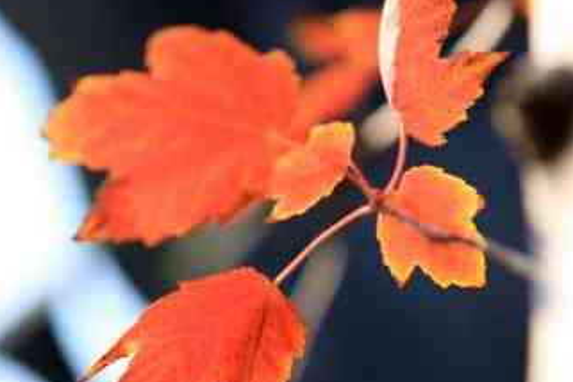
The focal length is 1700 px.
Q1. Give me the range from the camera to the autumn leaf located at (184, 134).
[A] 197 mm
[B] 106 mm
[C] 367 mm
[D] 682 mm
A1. C

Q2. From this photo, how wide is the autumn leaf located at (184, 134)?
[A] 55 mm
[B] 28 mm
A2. A

